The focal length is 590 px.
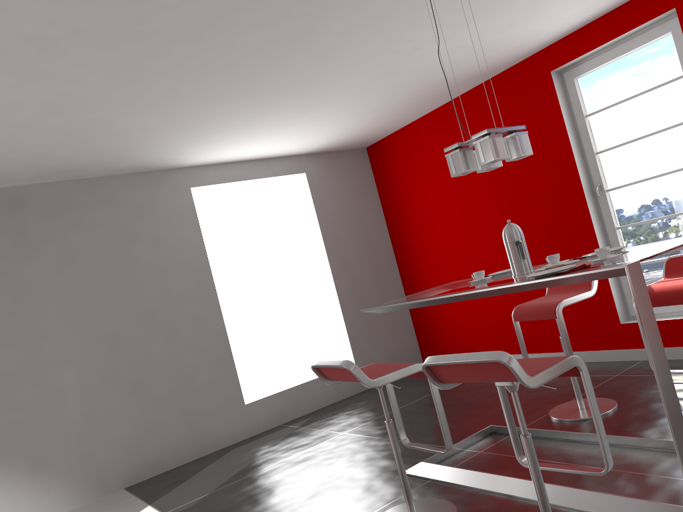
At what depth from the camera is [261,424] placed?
5562mm

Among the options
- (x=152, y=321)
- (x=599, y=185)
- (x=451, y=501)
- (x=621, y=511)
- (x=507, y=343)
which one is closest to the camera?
(x=621, y=511)

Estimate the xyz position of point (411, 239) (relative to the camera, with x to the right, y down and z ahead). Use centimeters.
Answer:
(77, -18, 651)

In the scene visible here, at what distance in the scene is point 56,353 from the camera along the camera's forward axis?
4727 mm

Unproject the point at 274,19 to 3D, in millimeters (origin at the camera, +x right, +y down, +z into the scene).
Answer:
(-347, -1229, 3065)

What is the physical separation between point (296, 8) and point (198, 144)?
2.19m

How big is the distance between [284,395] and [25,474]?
7.39 feet

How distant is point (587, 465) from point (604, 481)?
0.23m

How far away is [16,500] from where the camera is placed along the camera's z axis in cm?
441

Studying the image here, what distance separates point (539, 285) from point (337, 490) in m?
1.84

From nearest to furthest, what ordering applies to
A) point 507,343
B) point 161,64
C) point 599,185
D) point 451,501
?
point 451,501 < point 161,64 < point 599,185 < point 507,343

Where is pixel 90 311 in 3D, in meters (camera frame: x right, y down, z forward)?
(-2.09, 0.46, 4.92)

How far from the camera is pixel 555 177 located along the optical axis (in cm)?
493

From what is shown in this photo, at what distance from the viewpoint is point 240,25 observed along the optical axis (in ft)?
9.97

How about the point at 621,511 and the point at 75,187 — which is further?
the point at 75,187

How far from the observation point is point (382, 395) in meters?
2.85

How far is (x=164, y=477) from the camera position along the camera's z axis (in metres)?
4.86

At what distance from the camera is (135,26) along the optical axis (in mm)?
2772

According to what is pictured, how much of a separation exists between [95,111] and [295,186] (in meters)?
3.05

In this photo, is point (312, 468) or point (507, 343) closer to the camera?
point (312, 468)

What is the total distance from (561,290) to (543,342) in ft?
5.02

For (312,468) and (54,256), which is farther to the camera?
(54,256)

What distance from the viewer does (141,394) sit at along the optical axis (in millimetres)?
5026
